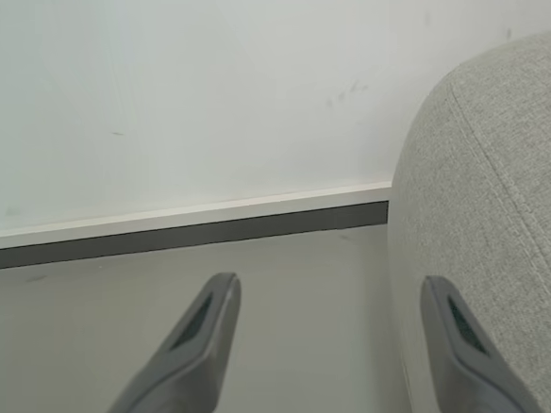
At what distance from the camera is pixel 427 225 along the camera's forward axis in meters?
0.24

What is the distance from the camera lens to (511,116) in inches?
8.80

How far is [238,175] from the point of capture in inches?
25.36

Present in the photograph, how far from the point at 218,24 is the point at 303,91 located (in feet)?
0.38

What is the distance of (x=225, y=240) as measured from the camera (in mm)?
710

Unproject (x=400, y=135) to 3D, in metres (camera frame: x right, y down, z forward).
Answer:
(0.160, -0.092, 0.589)

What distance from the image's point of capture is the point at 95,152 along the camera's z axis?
0.64m

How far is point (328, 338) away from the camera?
1.763 ft

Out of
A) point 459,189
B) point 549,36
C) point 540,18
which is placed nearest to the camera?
point 459,189

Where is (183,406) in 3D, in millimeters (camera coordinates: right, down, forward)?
(-16, 35, 80)

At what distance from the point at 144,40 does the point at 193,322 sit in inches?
20.30

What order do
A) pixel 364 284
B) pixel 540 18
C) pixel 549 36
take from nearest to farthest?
pixel 549 36 → pixel 540 18 → pixel 364 284

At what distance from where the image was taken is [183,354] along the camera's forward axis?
8.4 centimetres

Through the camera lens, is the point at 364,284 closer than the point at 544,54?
No

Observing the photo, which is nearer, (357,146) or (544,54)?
(544,54)

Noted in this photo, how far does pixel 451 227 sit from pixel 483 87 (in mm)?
94

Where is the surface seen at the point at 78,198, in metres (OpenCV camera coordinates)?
(-0.273, -0.009, 0.683)

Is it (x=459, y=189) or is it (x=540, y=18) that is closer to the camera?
(x=459, y=189)

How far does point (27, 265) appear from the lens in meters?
0.76

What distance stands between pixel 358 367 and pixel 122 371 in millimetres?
286

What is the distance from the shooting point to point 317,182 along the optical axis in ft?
2.10

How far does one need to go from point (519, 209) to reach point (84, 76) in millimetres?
533

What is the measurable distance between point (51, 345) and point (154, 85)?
360mm
